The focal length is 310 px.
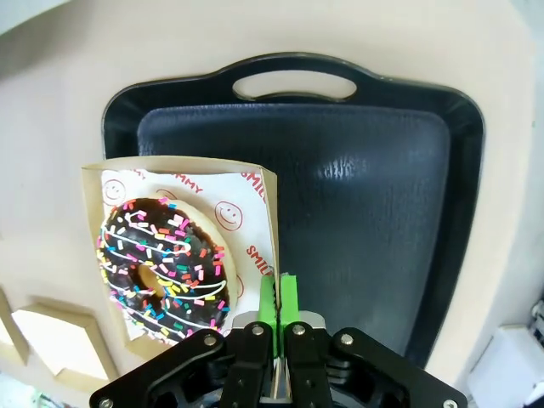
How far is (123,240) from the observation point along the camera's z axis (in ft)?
0.519

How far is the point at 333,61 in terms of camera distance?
173 millimetres

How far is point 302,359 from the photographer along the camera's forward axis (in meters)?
0.086

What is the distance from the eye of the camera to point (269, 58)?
0.173 m

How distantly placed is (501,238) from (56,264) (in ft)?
1.537

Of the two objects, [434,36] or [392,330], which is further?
[392,330]

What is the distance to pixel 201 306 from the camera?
0.525ft

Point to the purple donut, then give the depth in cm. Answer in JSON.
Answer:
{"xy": [163, 266], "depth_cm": 15.6}

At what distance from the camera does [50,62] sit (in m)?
0.209

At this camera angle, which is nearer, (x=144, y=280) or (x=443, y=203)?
(x=144, y=280)

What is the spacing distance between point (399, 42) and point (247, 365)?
0.230m

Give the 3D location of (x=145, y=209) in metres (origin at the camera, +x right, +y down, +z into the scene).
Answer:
(-0.066, -0.001, 0.152)

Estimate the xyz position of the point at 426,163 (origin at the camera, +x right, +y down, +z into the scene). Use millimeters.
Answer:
(122, -38, 222)

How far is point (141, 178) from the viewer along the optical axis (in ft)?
0.522

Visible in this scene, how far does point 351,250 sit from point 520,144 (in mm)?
189

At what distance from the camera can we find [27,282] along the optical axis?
0.299 metres

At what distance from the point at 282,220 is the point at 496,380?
6.068ft

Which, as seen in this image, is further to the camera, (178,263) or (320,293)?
(320,293)
